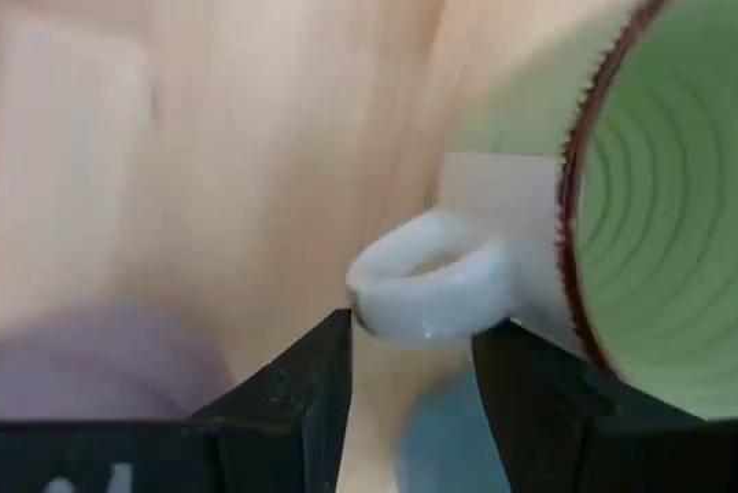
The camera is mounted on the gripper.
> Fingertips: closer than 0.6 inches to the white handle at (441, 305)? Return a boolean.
False
